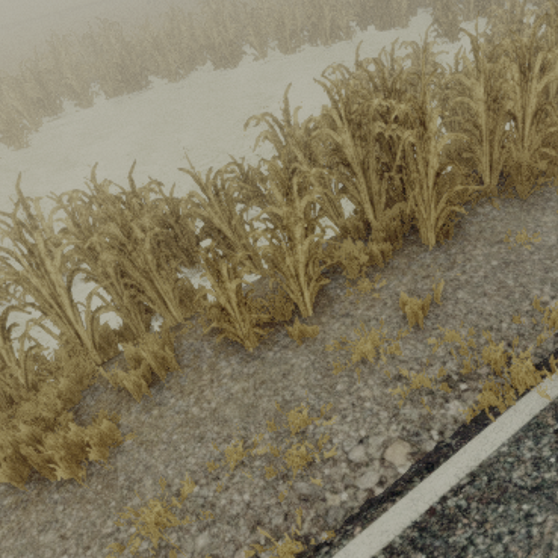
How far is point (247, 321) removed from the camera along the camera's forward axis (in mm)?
4556

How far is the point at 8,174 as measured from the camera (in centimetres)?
1369

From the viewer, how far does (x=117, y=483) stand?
4.12 meters

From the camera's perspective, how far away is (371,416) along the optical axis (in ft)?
12.9

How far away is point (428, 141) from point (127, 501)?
427 cm

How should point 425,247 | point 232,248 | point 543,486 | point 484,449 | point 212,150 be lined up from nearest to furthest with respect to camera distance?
1. point 543,486
2. point 484,449
3. point 425,247
4. point 232,248
5. point 212,150

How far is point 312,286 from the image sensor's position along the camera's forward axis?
4.89 m

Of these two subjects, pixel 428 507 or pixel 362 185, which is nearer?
pixel 428 507

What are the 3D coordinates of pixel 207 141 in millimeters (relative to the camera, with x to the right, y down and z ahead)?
(-1753, -3540, 12637)

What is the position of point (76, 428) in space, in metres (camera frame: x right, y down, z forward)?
(-1.65, 1.24, 4.25)

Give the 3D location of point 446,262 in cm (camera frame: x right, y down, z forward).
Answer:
(189, -19, 521)

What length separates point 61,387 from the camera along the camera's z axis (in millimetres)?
4839

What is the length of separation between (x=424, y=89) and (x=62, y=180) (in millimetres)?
10689

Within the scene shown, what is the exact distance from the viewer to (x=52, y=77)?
53.9 ft

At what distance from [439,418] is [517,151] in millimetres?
3884

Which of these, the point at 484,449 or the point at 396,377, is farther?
the point at 396,377

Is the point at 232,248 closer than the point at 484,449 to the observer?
No

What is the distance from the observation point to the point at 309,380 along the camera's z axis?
4417 millimetres

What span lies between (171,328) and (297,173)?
2.69 meters

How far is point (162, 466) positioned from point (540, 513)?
2.85m

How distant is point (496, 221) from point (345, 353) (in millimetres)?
2630

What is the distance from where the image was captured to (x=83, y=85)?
1596 cm

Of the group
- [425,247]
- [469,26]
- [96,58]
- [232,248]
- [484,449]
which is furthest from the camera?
[96,58]
